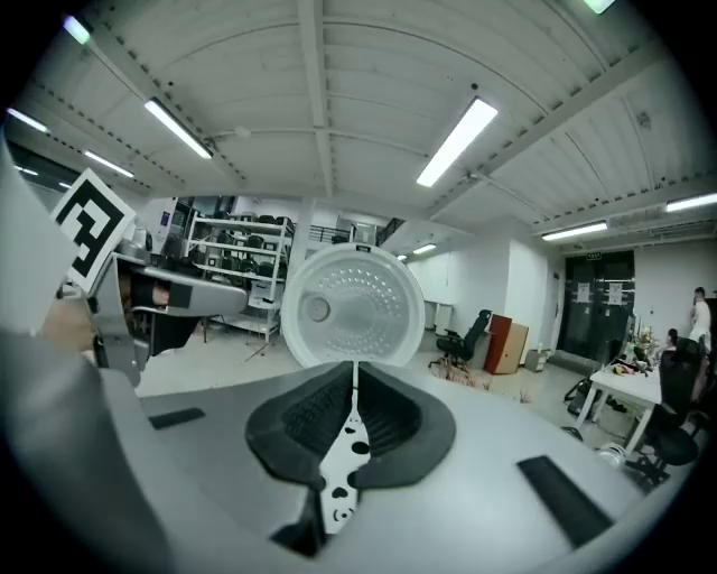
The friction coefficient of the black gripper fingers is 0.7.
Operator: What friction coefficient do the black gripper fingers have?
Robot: The black gripper fingers have a friction coefficient of 0.7.
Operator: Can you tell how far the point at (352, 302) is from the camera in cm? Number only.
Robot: 31
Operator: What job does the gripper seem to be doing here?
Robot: It seems to be holding a white object with black spots, though what it will do with it isn't clear.
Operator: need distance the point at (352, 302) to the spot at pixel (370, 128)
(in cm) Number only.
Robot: 212
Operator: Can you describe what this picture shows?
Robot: A wide fisheye view from a gripper shows its black fingers around a white, black-spotted object, with a large bright room of shelves, chairs and a desk behind.
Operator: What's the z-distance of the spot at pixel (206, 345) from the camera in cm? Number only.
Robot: 181
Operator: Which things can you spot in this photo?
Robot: There are black gripper fingers, a spotted white object, a round white item with holes, metal shelves, office chairs, a white table and ceiling lights.
